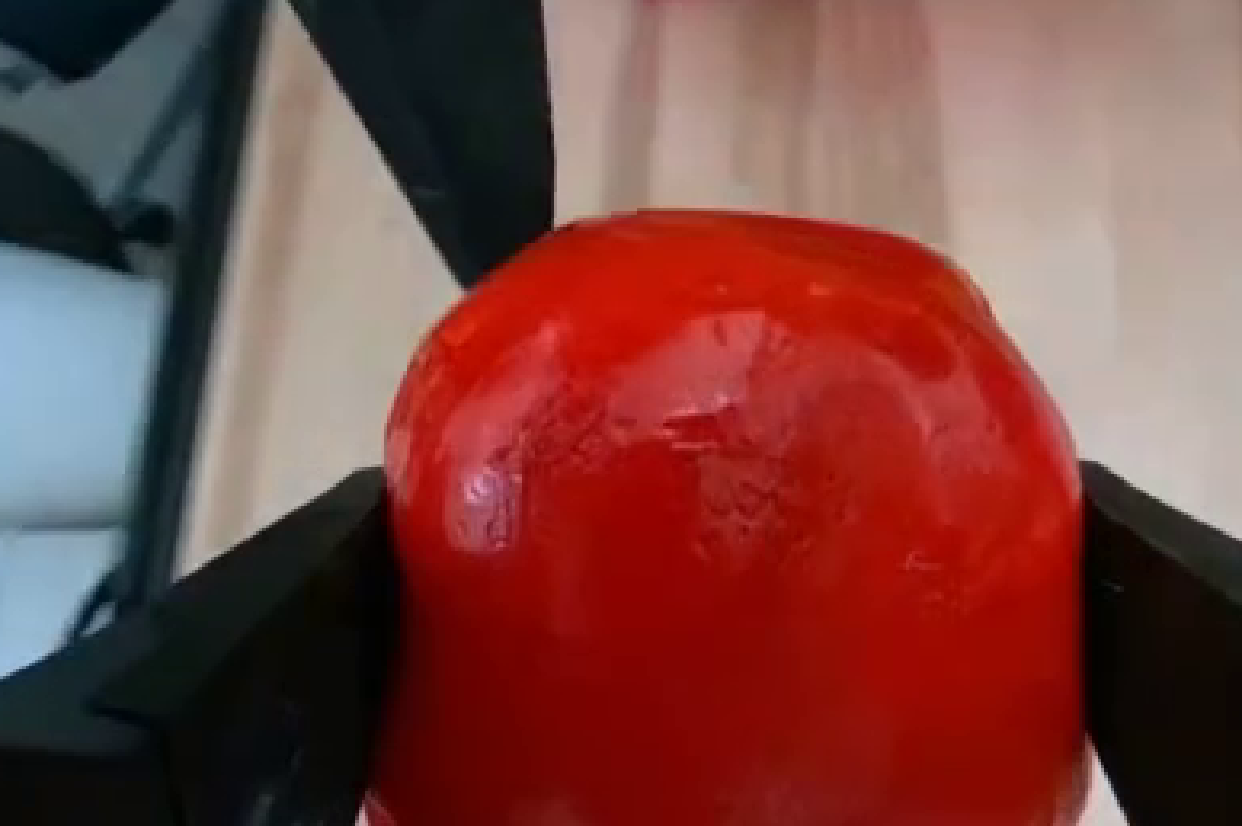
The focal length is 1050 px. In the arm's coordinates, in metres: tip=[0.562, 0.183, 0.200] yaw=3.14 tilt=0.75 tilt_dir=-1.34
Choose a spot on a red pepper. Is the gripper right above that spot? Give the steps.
Red pepper: at (734, 491)
Where the gripper would land: (725, 517)
Offset right in the picture ~ 0.004 m
Offset up in the picture ~ -0.004 m
Picture right, in the arm's axes = (cos(yaw), sin(yaw)) = (cos(3.14), sin(3.14)) = (-1.000, 0.002)
Picture up, in the arm's axes = (-sin(yaw), cos(yaw)) = (-0.002, -1.000)
Move = offset right * picture right + offset up * picture up = 0.004 * (-1.000, 0.002) + (-0.004) * (-0.002, -1.000) = (-0.004, 0.004) m
Goal = tip + move = (0.562, 0.183) + (-0.004, 0.004) = (0.558, 0.187) m
Distance to move = sqrt((-0.004)**2 + 0.004**2) = 0.006 m
Lined up (within 0.02 m)? 0.006 < 0.02, so yes
